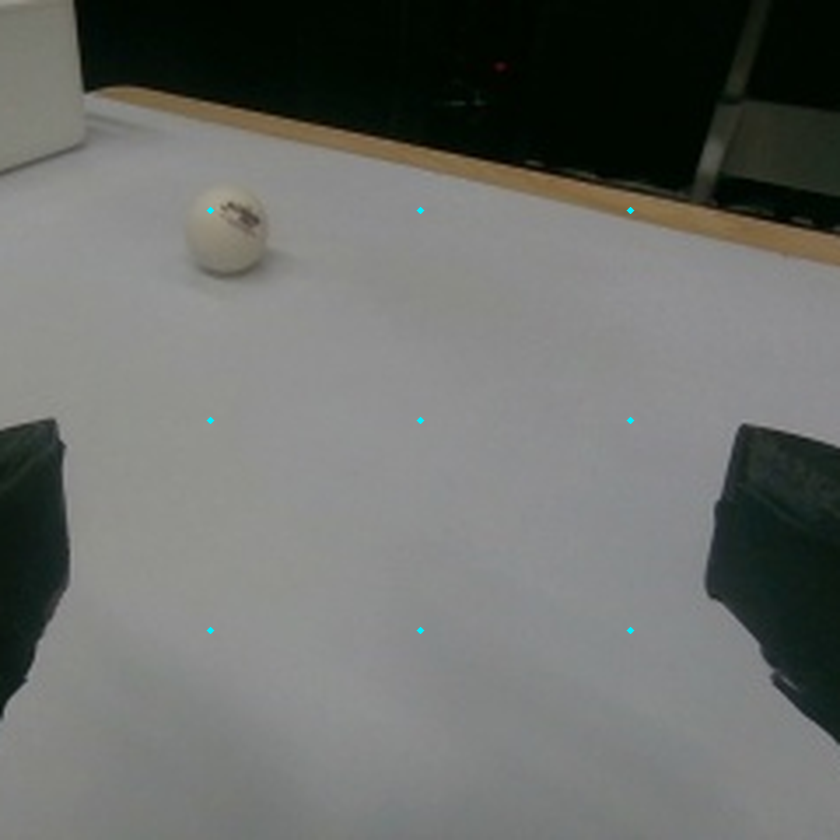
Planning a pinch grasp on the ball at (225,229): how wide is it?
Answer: Approx. 3.7 cm.
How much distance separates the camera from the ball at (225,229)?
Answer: Approx. 34.5 cm.
